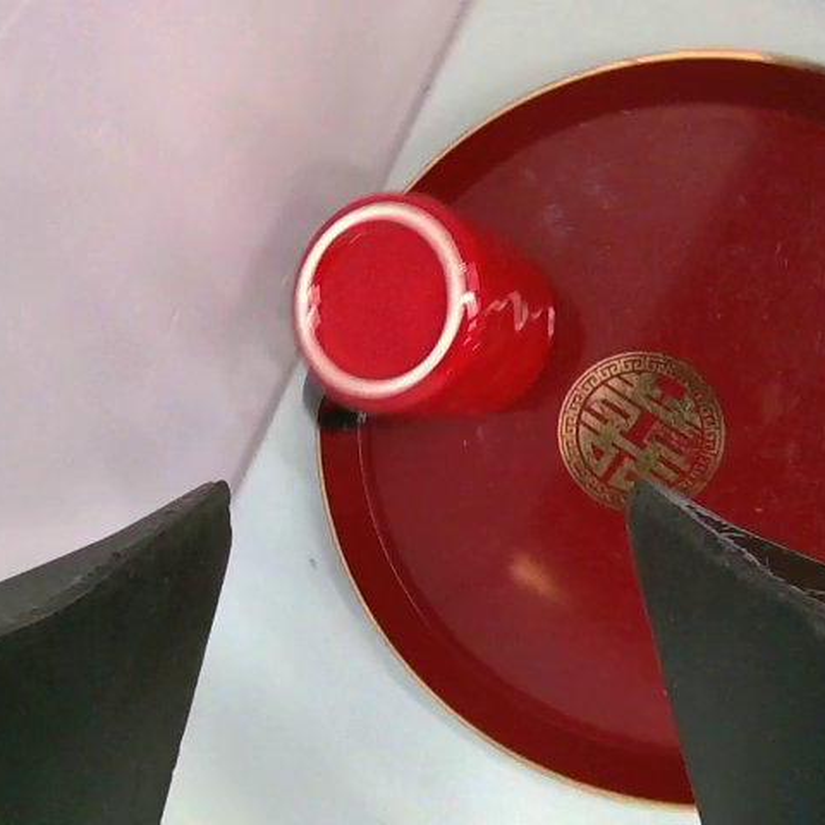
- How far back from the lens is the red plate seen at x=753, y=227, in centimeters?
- 27.2 cm
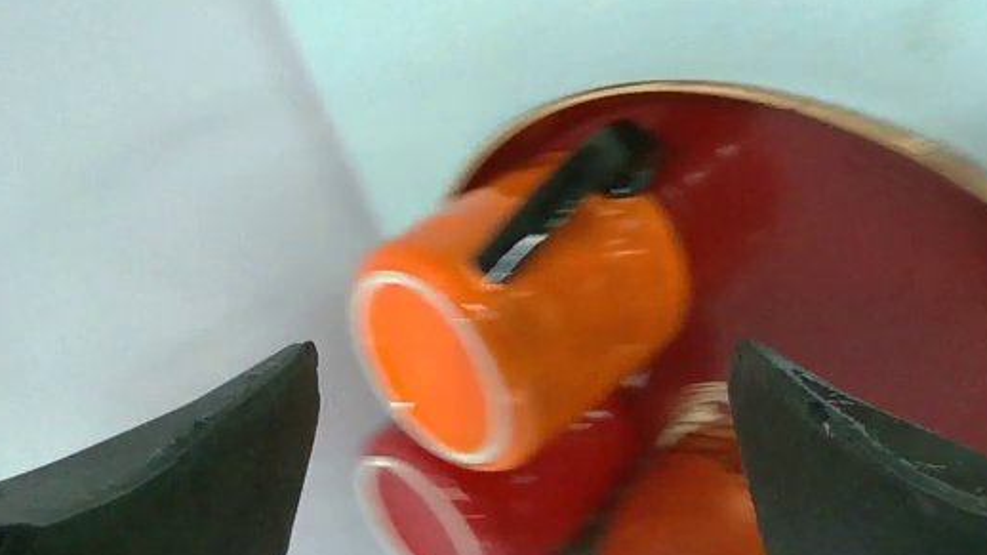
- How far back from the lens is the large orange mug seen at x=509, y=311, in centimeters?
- 21.0 cm
